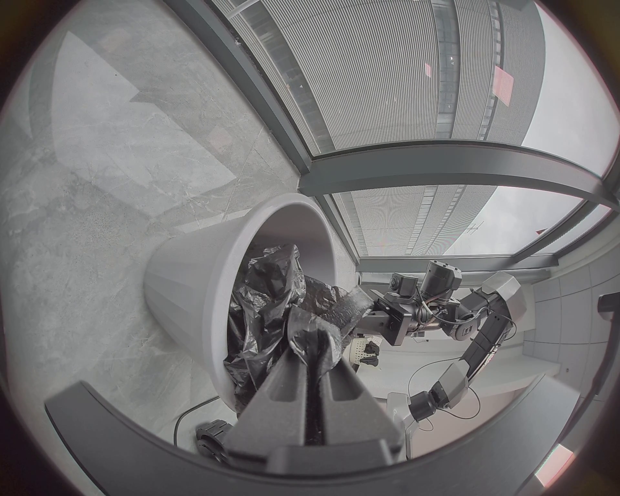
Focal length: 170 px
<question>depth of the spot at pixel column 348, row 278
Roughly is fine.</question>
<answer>About 159 cm</answer>
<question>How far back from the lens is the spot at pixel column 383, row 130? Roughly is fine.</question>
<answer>About 51 cm</answer>
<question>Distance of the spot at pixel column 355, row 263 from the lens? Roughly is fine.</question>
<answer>About 190 cm</answer>
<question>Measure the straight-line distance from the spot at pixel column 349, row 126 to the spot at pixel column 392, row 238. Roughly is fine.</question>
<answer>About 111 cm</answer>
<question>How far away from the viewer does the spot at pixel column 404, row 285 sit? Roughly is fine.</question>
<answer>About 24 cm</answer>
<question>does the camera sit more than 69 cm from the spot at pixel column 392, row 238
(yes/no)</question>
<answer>Yes</answer>
